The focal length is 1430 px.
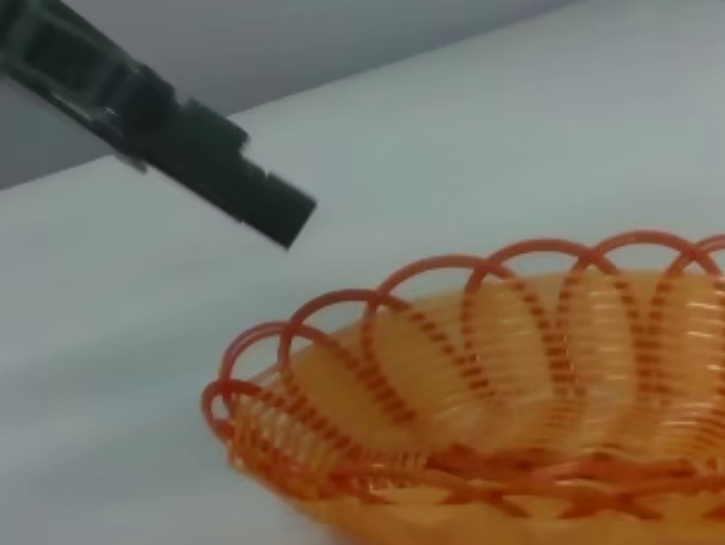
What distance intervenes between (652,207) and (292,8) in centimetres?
26.9

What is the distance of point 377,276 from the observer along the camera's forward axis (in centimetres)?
44.9

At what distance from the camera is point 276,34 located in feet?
2.199

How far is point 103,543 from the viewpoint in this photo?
33.7 cm

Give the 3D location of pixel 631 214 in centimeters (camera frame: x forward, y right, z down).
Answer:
(44.7, 8.4, -1.8)

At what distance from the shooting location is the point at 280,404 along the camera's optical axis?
317 millimetres

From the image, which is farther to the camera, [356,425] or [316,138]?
[316,138]

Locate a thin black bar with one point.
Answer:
[268, 202]

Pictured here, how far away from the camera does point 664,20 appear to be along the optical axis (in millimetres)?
645

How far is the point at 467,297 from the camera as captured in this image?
0.328m

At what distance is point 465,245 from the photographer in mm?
455

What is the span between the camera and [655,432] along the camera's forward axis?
0.302m

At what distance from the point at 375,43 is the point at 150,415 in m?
0.337

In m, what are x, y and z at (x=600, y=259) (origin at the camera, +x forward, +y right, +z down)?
(0.319, 0.053, -0.003)

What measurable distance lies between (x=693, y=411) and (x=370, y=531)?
0.077 metres

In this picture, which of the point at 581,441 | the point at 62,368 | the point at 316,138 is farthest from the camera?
the point at 316,138

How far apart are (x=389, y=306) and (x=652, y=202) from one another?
0.152m
